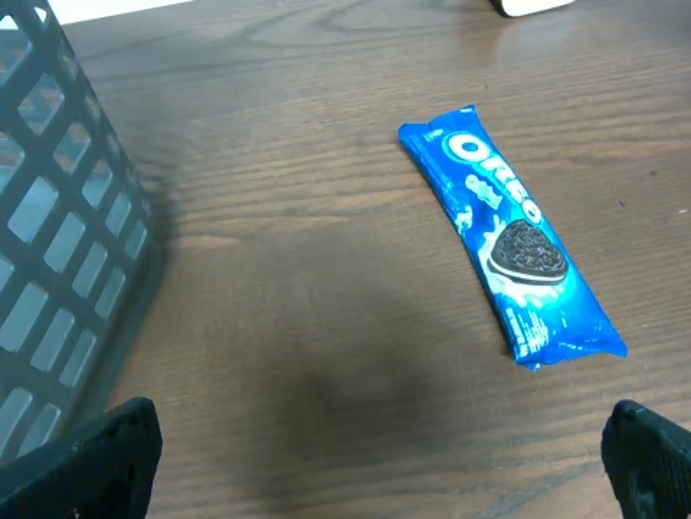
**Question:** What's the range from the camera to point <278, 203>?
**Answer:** 33.7 cm

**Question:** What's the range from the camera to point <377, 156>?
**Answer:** 35.1 cm

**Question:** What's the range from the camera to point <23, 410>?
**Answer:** 19.9 cm

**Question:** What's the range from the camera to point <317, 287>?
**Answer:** 29.4 cm

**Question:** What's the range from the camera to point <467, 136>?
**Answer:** 30.7 cm

